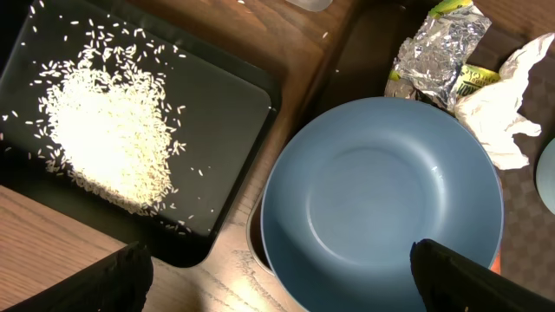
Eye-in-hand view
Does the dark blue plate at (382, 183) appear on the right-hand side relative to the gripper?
yes
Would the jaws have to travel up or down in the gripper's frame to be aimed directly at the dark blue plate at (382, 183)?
down
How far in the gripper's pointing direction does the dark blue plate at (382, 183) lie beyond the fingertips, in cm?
16.7 cm
